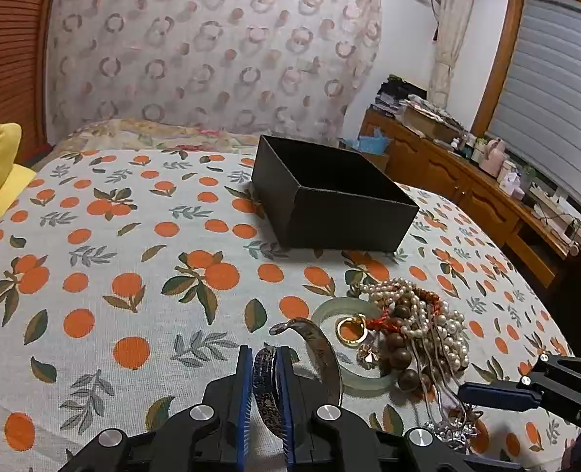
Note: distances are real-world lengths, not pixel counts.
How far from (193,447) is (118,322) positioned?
11.6 centimetres

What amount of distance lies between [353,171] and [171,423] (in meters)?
0.343

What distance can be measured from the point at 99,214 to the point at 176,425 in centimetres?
22.1

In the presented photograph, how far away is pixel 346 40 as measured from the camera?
184.3 centimetres

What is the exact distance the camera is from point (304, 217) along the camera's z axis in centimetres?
23.3

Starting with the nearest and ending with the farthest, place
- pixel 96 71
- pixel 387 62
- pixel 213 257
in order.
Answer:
pixel 213 257
pixel 96 71
pixel 387 62

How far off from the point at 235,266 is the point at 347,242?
0.350 ft

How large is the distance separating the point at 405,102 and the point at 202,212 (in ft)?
6.841

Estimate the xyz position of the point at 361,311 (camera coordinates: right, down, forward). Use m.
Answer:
(0.054, 0.054, 0.211)

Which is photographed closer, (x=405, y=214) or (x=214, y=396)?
(x=214, y=396)

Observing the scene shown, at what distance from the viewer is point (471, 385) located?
0.486ft

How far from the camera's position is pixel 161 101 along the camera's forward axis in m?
1.785

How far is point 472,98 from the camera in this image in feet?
5.612

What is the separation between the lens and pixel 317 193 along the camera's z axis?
0.222 meters

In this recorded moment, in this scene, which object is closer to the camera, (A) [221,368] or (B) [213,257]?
(A) [221,368]

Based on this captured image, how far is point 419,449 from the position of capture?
55 millimetres

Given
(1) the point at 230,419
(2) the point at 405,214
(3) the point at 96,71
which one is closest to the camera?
(1) the point at 230,419

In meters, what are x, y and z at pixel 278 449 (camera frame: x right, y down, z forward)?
(-0.004, 0.100, 0.115)

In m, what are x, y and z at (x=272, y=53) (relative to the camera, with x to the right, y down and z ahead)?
(-0.096, -1.303, 1.816)

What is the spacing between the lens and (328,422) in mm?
69

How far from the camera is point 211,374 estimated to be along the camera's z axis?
0.457 feet

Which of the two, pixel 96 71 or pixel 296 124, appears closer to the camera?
pixel 96 71

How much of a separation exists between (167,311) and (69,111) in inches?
87.80
